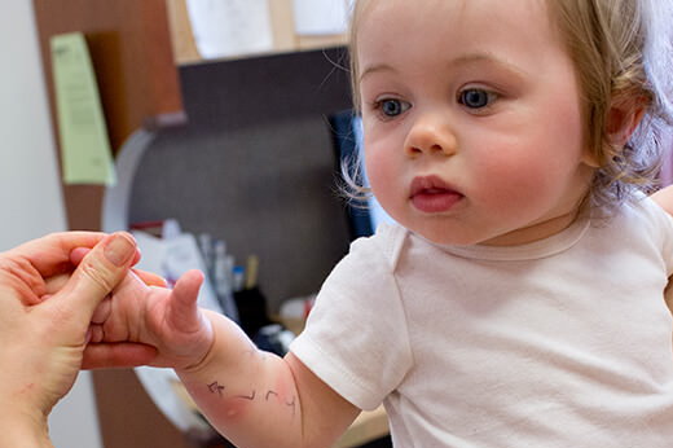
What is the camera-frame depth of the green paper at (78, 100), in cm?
228.3
